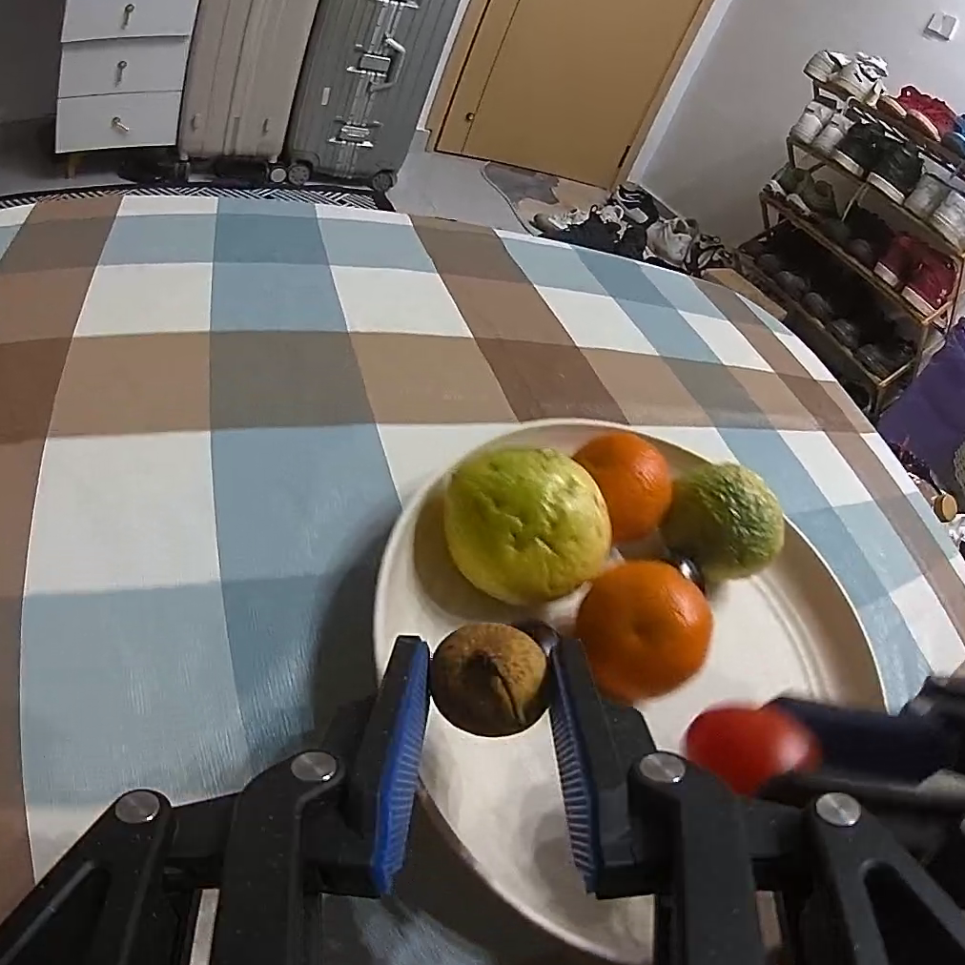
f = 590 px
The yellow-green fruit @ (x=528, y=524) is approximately 4.8 cm in width.
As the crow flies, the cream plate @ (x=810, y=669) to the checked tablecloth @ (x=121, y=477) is 27.4 cm.
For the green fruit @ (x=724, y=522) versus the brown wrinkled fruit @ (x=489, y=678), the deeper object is the green fruit.
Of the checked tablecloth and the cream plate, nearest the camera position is the checked tablecloth.
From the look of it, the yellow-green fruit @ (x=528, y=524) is 16.0 cm from the camera.
